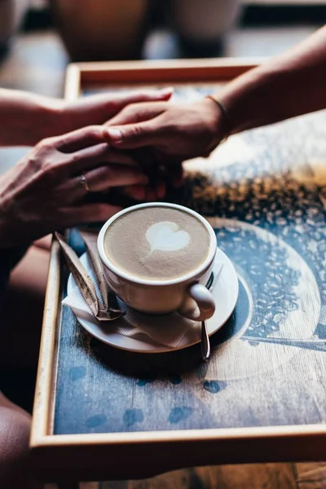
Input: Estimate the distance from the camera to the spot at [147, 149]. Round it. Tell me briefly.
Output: Roughly 88 centimetres from the viewpoint.
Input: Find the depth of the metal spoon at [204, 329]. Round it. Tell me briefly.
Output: About 69 centimetres.
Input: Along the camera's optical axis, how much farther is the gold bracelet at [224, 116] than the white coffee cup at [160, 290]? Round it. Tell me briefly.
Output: Close to 23 centimetres.
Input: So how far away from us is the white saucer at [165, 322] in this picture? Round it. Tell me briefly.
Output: Depth: 71 centimetres.
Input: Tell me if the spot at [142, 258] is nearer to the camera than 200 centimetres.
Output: Yes
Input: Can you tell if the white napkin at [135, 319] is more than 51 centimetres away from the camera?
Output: Yes
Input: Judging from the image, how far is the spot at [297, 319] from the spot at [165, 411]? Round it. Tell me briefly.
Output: Estimated: 16 centimetres.
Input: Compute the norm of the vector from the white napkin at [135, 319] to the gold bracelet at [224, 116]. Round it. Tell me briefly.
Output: Roughly 31 centimetres in a straight line.
